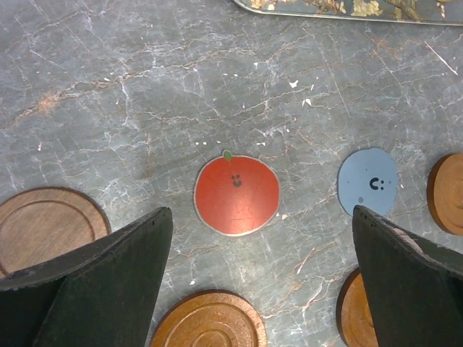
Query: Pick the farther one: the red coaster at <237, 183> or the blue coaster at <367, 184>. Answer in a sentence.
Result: I think the blue coaster.
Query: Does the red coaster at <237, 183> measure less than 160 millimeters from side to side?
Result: yep
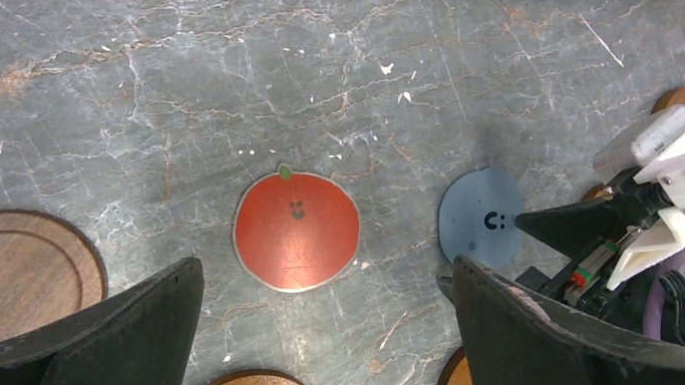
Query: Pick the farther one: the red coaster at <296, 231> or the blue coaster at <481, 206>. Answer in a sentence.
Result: I think the blue coaster.
